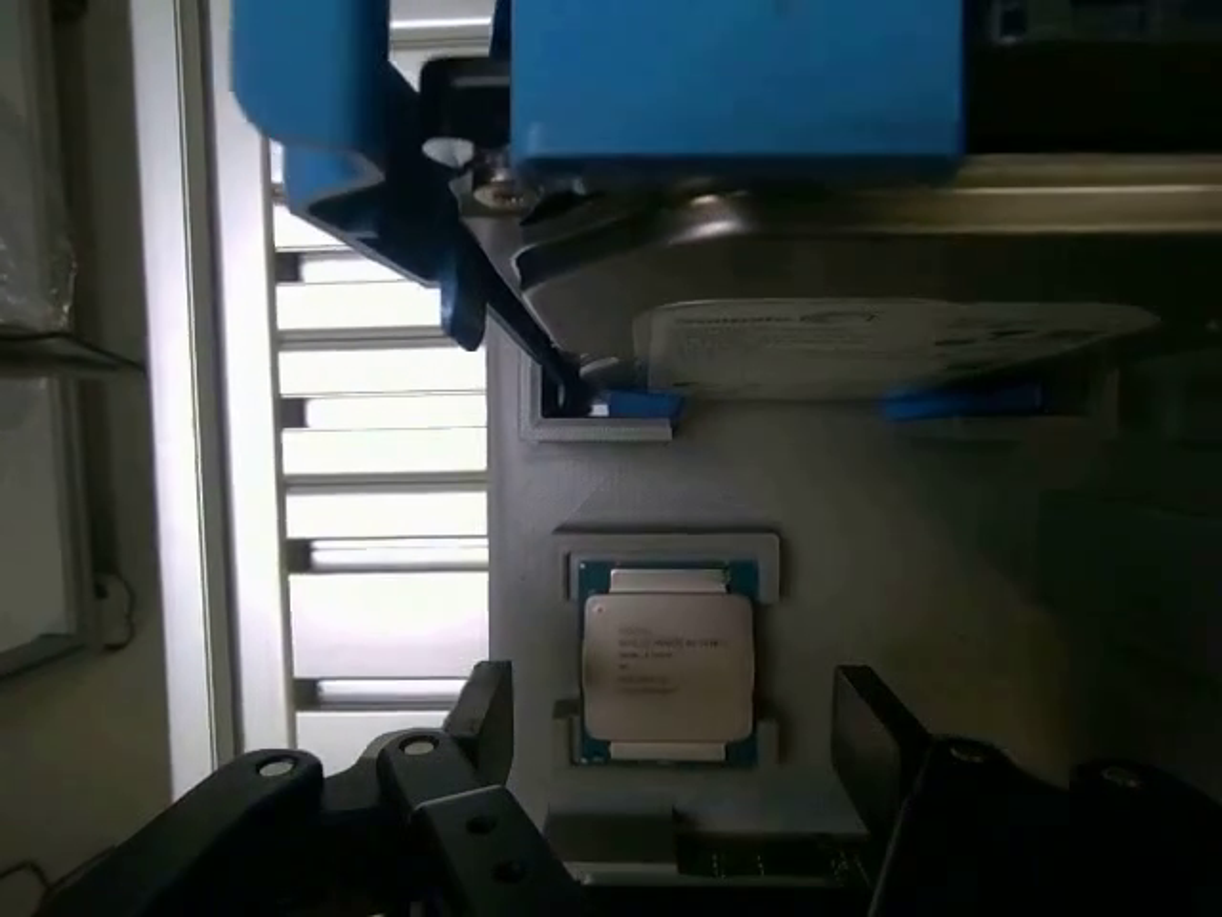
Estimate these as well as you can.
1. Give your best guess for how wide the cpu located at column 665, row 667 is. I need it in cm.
around 4.3 centimetres
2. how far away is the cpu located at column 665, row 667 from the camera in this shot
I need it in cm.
around 18.5 centimetres
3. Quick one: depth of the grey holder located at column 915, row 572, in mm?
around 195 millimetres
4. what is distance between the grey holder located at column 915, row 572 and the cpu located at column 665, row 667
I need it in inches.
around 2.8 inches
